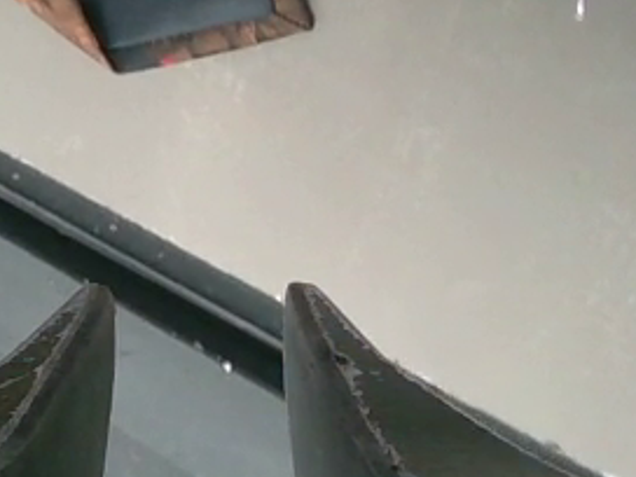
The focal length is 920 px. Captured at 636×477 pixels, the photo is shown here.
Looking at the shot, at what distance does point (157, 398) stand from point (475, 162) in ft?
0.55

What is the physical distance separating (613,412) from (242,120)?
122mm

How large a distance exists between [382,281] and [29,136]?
122 millimetres

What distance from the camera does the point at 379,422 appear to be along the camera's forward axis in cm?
9.2

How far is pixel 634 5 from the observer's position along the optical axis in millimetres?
181

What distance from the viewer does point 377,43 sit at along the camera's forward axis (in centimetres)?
21.0

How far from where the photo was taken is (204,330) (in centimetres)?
30.8

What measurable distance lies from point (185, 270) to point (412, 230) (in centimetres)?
8.8

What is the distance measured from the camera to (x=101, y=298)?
0.13 meters

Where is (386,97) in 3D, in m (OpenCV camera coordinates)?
(0.016, -0.033, 0.218)

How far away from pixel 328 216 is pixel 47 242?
0.397 feet

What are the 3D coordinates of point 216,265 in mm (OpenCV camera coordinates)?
(-32, 8, 284)

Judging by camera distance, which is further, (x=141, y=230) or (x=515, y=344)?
(x=141, y=230)

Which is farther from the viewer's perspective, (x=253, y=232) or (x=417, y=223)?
(x=253, y=232)

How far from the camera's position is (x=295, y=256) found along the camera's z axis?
0.863 feet

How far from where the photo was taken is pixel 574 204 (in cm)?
21.3

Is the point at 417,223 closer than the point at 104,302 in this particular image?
No

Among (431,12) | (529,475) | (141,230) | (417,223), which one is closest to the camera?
(529,475)

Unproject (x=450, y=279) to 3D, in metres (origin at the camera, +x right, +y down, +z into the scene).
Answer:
(0.034, 0.010, 0.243)

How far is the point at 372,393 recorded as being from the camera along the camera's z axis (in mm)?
100

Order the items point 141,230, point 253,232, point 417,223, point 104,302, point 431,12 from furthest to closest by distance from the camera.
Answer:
point 141,230, point 253,232, point 417,223, point 431,12, point 104,302

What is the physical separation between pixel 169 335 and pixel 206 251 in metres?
0.05

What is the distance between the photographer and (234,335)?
0.30 meters
